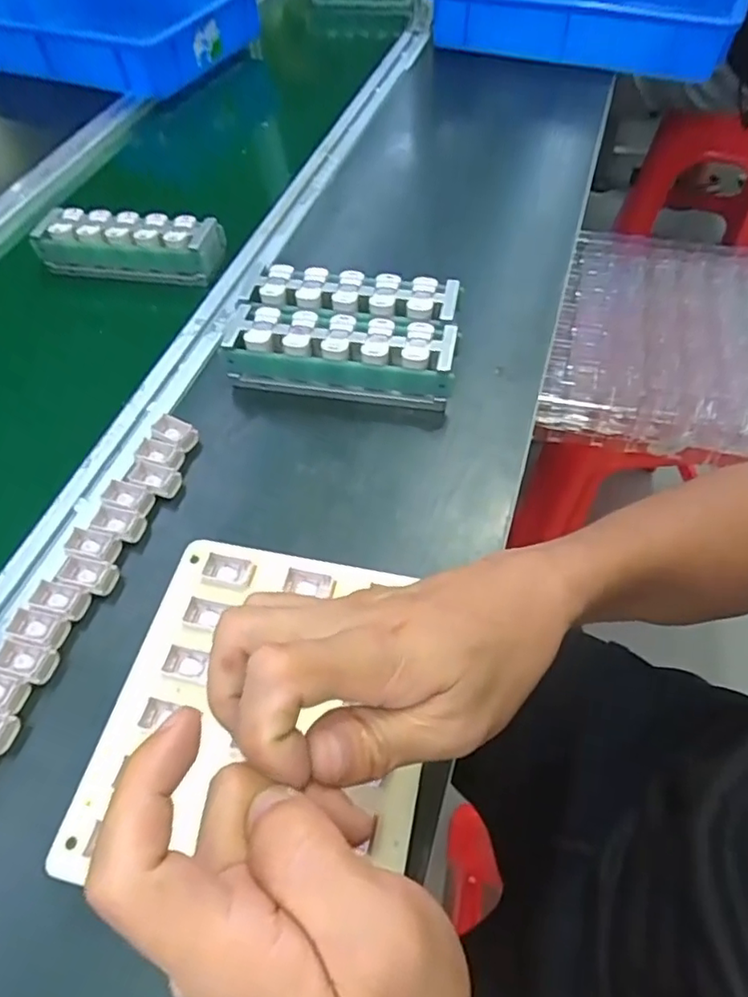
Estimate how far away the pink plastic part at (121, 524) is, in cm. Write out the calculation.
Edges: (95, 513), (143, 533)
Physical span ~ 3.8 cm
Span in pixels = sqrt((143 - 95)**2 + (533 - 513)**2) = 52 px
Focal length ~ 590 px
Distance from the camera = focal length * physical span / span in pixels = 590 * 3.8 / 52 = 43.1 cm
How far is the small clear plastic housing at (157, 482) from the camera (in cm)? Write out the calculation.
Edges: (129, 470), (180, 487)
Physical span ~ 4.1 cm
Span in pixels = sqrt((180 - 129)**2 + (487 - 470)**2) = 54 px
Distance from the camera = focal length * physical span / span in pixels = 590 * 4.1 / 54 = 44.8 cm
